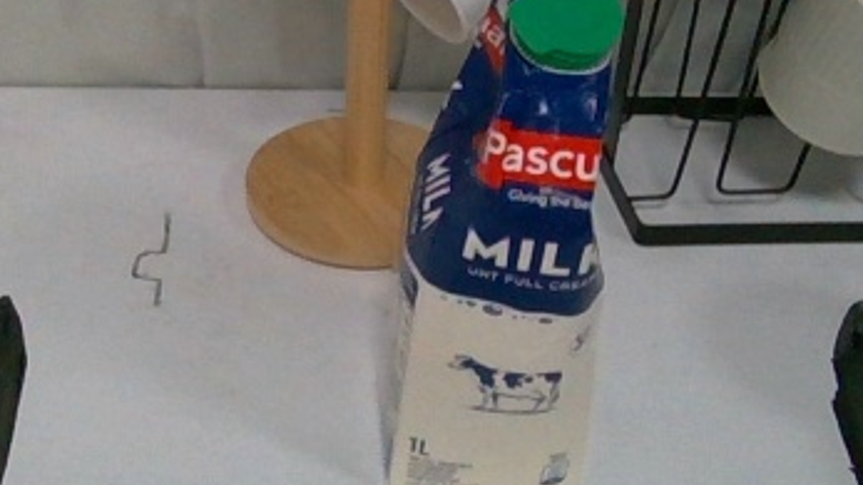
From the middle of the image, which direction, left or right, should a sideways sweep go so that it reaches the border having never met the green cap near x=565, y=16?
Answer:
left
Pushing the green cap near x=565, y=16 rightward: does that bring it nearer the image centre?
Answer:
no
